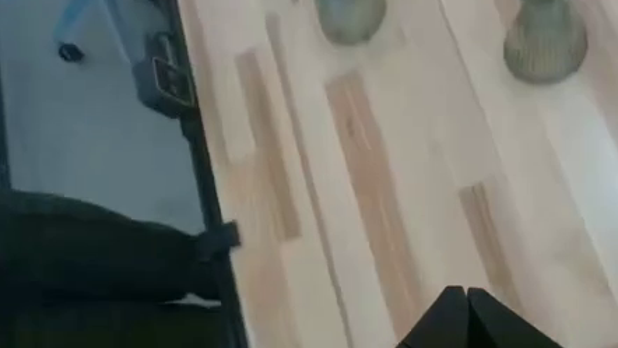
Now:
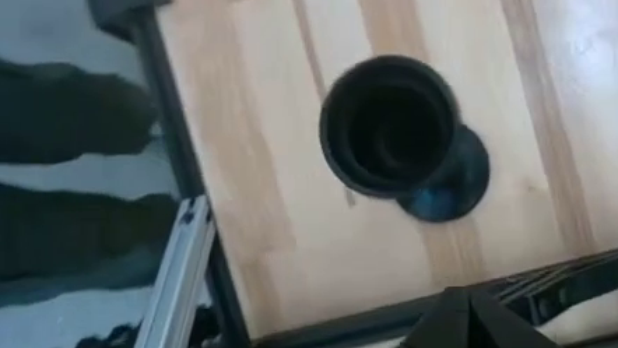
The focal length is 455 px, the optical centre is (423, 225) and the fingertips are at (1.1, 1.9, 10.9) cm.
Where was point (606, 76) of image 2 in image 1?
[562, 292]
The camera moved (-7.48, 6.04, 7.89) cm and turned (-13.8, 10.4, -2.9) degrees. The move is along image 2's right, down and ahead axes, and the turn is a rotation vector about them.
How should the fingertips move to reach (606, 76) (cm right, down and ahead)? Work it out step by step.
In image 1: (562, 292)
Lens distortion: small
Corrected for the turn = (562, 292) rotated by (13.8, -10.4, 2.9) degrees = (474, 186)
Shift in x = 474 - 606 = -132 px
Pixels from centre = 474 - 423 = 51 px
Depth = (focal length * move right - pixels from centre * move ahead) / shift = (455 * (-7.48) - 51 * 7.89) / (-132) = (-3403.4 - 402.39) / (-132) = -3805.79 / (-132) = 28.8 cm
Right of the camera ≈ 11.7 cm
Down from the camera ≈ -9.6 cm
Offset = (right, down, depth) - fingertips = (11.7, -9.6, 28.8) - (1.1, 1.9, 10.9) = (10.6, -11.5, 17.9) cm
Between the fingers? no
